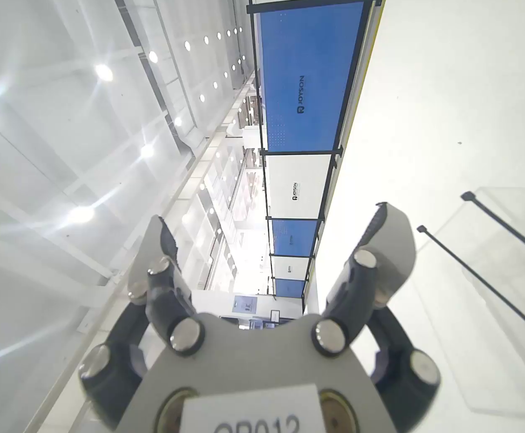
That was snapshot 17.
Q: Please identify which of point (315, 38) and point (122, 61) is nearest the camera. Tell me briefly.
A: point (315, 38)
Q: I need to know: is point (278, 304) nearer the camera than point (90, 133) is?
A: No.
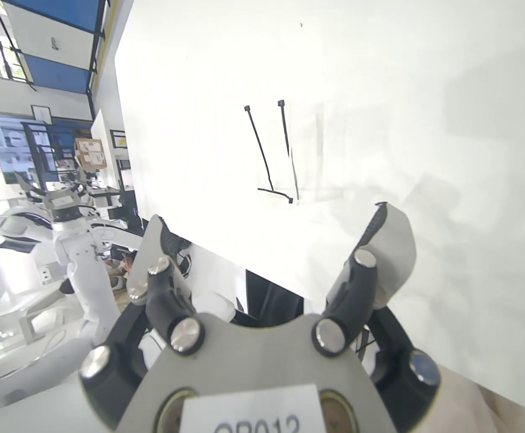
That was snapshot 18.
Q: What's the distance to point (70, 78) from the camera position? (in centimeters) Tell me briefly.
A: 349 centimeters, roughly.
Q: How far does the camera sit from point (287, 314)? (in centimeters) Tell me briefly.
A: Around 80 centimeters.
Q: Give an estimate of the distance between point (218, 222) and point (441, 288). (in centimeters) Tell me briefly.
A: approx 30 centimeters
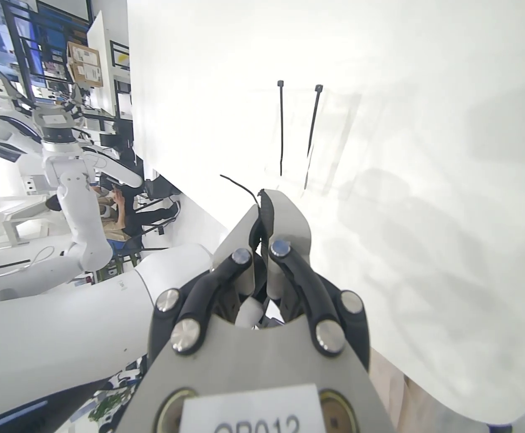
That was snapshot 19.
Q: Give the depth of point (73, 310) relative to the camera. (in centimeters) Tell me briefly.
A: Around 39 centimeters.
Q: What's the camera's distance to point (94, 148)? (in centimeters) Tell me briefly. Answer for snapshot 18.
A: Somewhere near 149 centimeters.
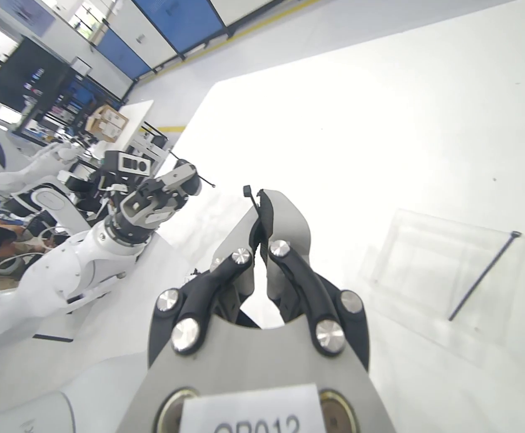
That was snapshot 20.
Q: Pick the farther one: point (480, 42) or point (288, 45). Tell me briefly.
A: Point (288, 45), I'd say.
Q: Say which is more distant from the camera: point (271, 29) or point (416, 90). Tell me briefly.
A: Probably point (271, 29).
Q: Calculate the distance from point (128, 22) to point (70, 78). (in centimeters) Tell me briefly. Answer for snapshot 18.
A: About 505 centimeters apart.
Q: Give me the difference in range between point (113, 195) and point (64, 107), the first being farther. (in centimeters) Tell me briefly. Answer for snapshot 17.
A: 143 centimeters.
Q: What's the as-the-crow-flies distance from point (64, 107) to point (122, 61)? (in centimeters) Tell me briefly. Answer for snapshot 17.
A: About 176 centimeters, straight-line.
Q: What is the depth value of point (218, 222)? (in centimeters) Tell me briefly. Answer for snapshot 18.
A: 34 centimeters or so.
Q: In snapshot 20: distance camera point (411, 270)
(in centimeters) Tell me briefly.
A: Roughly 22 centimeters.
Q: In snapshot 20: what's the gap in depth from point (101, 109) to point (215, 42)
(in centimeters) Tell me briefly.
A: 114 centimeters more distance.
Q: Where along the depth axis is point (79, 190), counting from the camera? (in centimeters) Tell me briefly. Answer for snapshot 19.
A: Approximately 55 centimeters.
